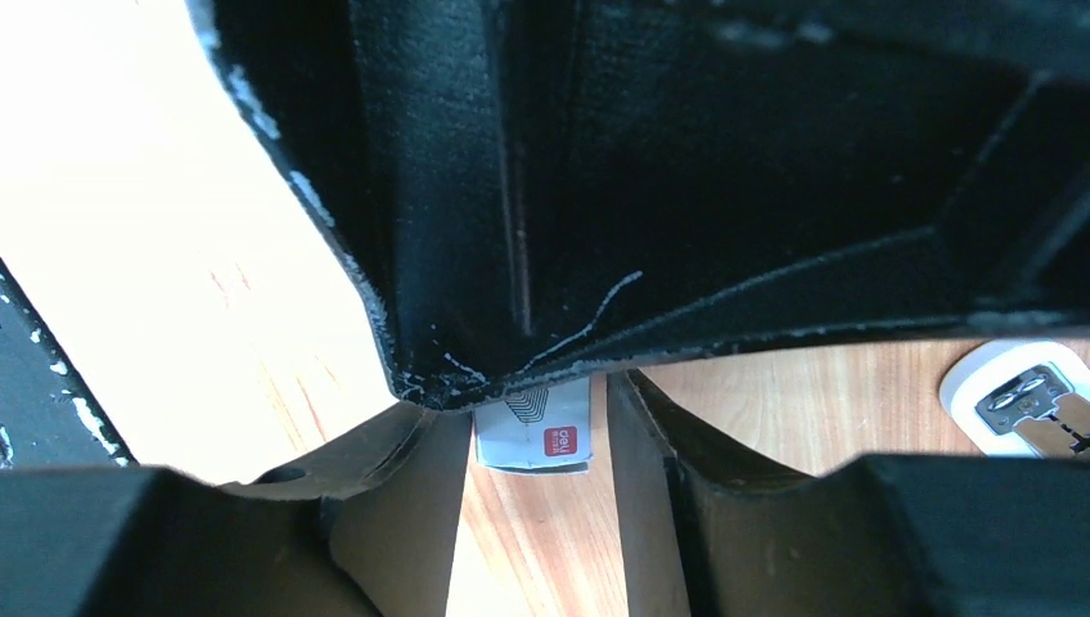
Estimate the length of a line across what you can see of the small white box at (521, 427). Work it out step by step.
Real size ≈ 2.8 cm
Edge pixels: (476, 429), (589, 425)
Apparent size = √((589 − 476)² + (429 − 425)²) = 113 px
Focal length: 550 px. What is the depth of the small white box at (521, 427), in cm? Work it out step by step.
Distance = focal length × real size / apparent size = 550 × 2.8 / 113 = 13.6 cm
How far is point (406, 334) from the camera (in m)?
0.083
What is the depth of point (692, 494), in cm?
6.3
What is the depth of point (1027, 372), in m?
0.133
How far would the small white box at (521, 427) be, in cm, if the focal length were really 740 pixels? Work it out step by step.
Distance = focal length × real size / apparent size = 740 × 2.8 / 113 = 18.3 cm
